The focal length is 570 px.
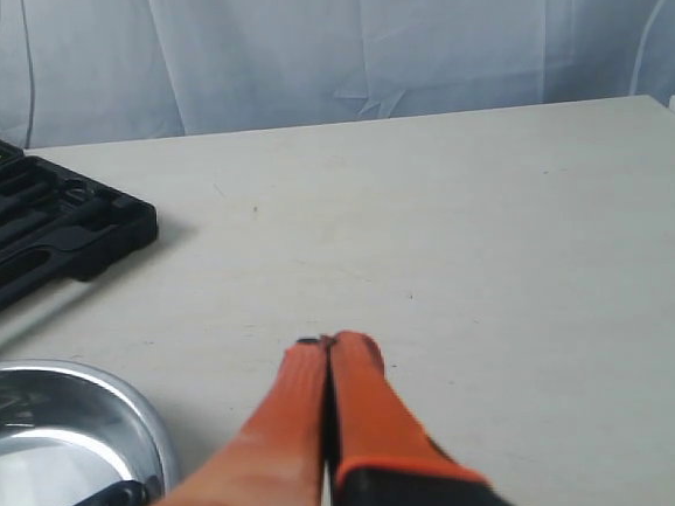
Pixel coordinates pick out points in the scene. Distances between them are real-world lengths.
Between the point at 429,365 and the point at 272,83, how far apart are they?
48.2 cm

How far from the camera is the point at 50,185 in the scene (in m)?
0.55

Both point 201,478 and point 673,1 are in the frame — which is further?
point 673,1

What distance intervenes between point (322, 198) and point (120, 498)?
31.0 cm

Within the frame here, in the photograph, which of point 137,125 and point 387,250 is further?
point 137,125

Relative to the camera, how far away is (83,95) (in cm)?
72.7

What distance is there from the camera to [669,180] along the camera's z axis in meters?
0.52

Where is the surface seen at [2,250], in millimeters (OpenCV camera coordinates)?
(-261, -2, 452)

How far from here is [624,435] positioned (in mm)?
316

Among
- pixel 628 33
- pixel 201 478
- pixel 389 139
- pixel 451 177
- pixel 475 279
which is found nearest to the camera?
pixel 201 478

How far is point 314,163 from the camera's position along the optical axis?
0.60 m

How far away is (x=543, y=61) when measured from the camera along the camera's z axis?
0.72 m

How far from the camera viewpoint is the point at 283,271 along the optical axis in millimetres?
453

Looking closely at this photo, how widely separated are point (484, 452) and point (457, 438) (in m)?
0.01

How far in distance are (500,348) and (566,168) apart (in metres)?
0.25

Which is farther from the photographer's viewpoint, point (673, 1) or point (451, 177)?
point (673, 1)

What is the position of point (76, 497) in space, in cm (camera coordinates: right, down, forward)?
(-13.7, 12.7, 31.0)

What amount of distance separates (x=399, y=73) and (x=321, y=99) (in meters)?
0.11

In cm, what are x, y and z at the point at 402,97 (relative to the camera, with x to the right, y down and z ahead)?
(8.5, -20.3, 74.4)

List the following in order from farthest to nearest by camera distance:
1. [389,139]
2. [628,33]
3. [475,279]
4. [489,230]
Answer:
1. [628,33]
2. [389,139]
3. [489,230]
4. [475,279]

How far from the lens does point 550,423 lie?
1.064 ft

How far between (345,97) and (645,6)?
373 millimetres

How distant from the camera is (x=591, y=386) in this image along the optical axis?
13.48 inches
